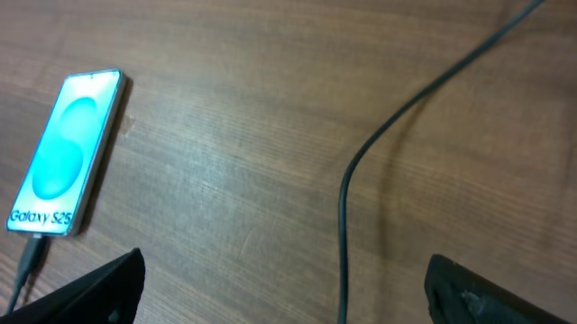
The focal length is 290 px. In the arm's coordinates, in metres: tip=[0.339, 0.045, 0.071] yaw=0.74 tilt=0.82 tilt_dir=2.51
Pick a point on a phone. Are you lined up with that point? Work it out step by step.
Phone: pixel (47, 212)
Going straight down, the gripper lands at: (313, 271)
Gap right in the picture ≈ -0.201 m
Gap up in the picture ≈ 0.040 m
Picture right, in the arm's axes = (cos(yaw), sin(yaw)) = (cos(0.74), sin(0.74)) = (0.738, 0.674)
Picture up, in the arm's axes = (-sin(yaw), cos(yaw)) = (-0.674, 0.738)
Move = gap right × picture right + gap up × picture up = -0.201 × (0.738, 0.674) + 0.040 × (-0.674, 0.738) = (-0.175, -0.106) m
New position = tip + move = (0.339, 0.045) + (-0.175, -0.106) = (0.164, -0.061) m
Length of the move = √((-0.175)² + (-0.106)²) = 0.205 m
Lined up (within 0.02 m)? 0.205 ≥ 0.02, so no
